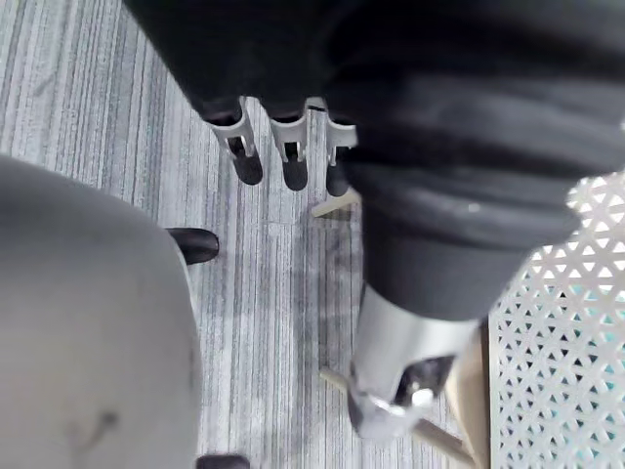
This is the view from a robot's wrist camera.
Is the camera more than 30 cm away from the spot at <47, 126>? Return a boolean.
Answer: True
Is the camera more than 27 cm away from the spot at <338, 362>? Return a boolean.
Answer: True
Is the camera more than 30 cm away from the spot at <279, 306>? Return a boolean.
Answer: True
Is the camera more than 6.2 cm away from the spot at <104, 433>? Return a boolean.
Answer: True
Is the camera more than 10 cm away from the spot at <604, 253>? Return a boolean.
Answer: True
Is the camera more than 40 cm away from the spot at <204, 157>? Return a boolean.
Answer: True
